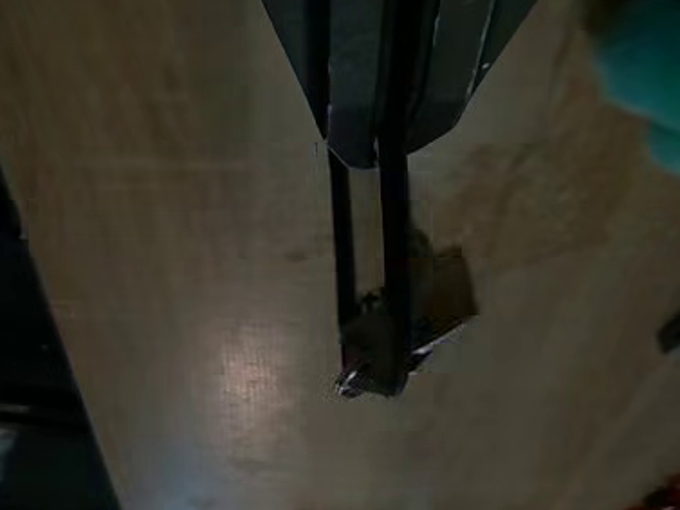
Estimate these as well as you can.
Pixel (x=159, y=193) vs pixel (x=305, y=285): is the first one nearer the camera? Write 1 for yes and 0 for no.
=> 1
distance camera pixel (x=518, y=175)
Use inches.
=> ~9.8 in
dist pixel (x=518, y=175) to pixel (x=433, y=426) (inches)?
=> ~7.5 in
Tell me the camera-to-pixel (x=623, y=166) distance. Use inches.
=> ~9.7 in
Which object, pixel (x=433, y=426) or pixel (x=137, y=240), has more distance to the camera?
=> pixel (x=433, y=426)
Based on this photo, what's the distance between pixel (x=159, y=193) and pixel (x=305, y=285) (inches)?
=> ~2.9 in
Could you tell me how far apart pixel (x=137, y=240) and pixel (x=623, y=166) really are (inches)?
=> ~6.9 in
